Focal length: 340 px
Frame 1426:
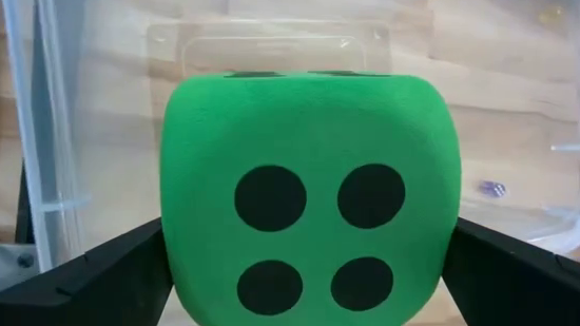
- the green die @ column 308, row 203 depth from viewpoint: 8.2 cm
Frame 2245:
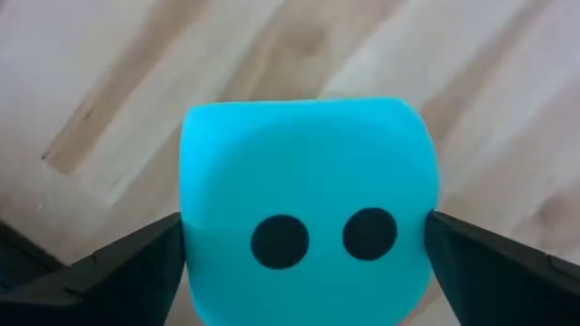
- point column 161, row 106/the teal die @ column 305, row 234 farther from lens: Point column 161, row 106
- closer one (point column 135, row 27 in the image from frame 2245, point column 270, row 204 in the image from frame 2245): Point column 270, row 204 in the image from frame 2245
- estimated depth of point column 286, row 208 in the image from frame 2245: 9.6 cm
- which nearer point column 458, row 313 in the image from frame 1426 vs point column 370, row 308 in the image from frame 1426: Point column 370, row 308 in the image from frame 1426
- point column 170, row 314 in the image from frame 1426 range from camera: 26.3 cm
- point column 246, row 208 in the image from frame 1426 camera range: 8.0 cm
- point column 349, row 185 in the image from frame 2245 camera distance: 9.8 cm
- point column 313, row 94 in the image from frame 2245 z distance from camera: 16.9 cm
